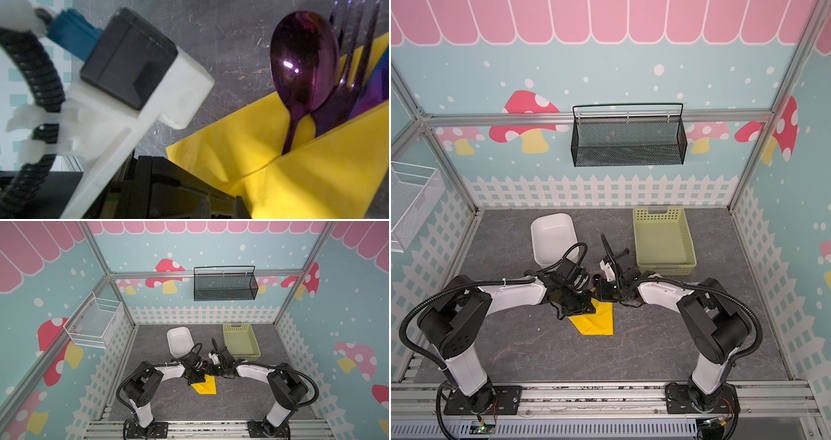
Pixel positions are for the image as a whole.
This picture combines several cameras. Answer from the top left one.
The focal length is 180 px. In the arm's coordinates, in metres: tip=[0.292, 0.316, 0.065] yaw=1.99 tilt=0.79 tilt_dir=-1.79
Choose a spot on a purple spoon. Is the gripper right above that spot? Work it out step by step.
Purple spoon: at (303, 64)
Where the gripper would land: (262, 178)
Offset right in the image ≈ 0.033 m
Offset up in the image ≈ 0.072 m
Image right, in the arm's axes = (cos(yaw), sin(yaw)) = (cos(1.99), sin(1.99)) = (-0.407, 0.913)
Image up, in the arm's axes = (-sin(yaw), cos(yaw)) = (-0.913, -0.407)
Move = offset right × image right + offset up × image up = 0.033 × (-0.407, 0.913) + 0.072 × (-0.913, -0.407) = (-0.079, 0.001) m
New position = tip + move = (0.292, 0.316) + (-0.079, 0.001) = (0.213, 0.317) m
Distance to move = √((-0.079)² + 0.001²) = 0.079 m
Lined up (within 0.02 m)? 0.079 ≥ 0.02, so no
